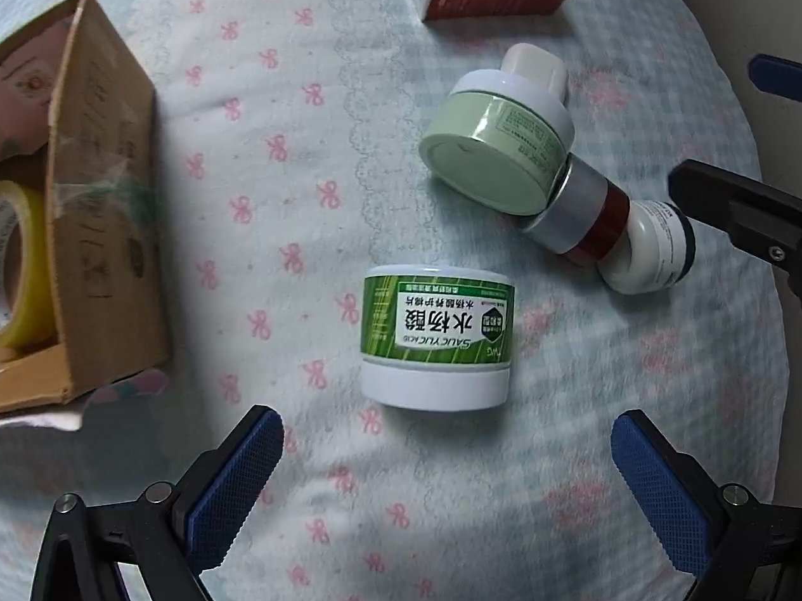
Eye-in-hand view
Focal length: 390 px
<question>The silver-and-red jar at (582, 217) is fixed in place; which horizontal direction should the green-labelled white jar at (437, 347) be shifted to reach it?
(A) left
(B) right</question>
<answer>B</answer>
<question>Would a person carrying the pale green jar at (500, 137) over to the white-and-black jar at (652, 248) have to move it toward the right or the left side of the photo?
(A) right
(B) left</question>
<answer>A</answer>
<question>For moving the green-labelled white jar at (437, 347) to the silver-and-red jar at (582, 217), state the direction in the image: up or down.
(A) up
(B) down</question>
<answer>A</answer>
<question>Compared with the green-labelled white jar at (437, 347), is the white-and-black jar at (652, 248) down or up in the picture?
(A) up
(B) down</question>
<answer>A</answer>
<question>Is the green-labelled white jar at (437, 347) too wide to go between the gripper's fingers at their full opening of 3 centimetres?
(A) Yes
(B) No</question>
<answer>A</answer>
